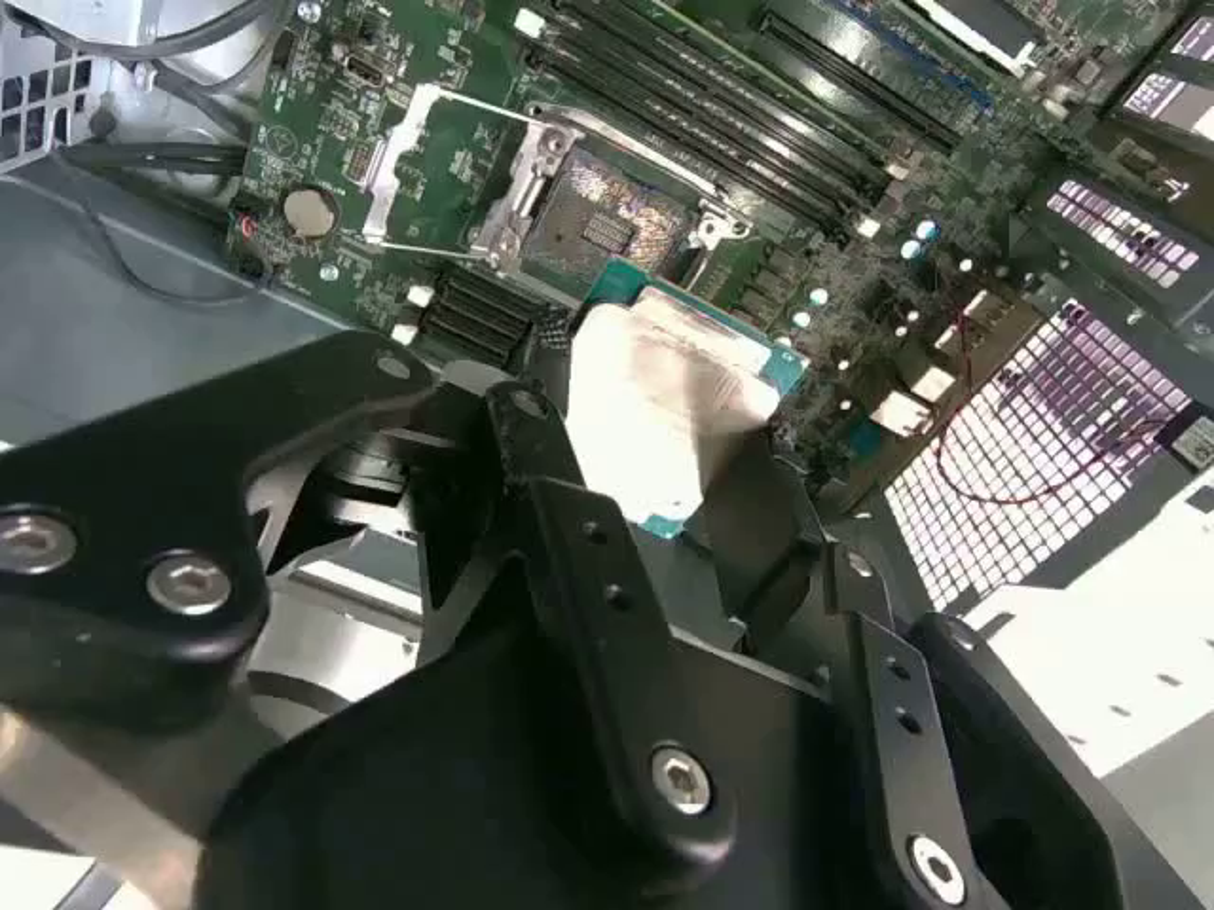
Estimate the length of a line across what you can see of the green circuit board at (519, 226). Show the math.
Actual size ~ 31.4 cm
Opposite edges: (236, 226), (1008, 226)
Size in pixels = 1008 - 236 = 772 px
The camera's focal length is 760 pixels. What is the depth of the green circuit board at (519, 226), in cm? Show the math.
Depth = focal length * actual size / size in pixels = 760 * 31.4 / 772 = 30.9 cm
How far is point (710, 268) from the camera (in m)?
0.323
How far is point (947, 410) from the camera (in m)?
0.327
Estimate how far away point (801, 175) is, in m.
0.299
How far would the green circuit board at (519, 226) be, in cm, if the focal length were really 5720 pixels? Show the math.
Depth = focal length * actual size / size in pixels = 5720 * 31.4 / 772 = 232.7 cm
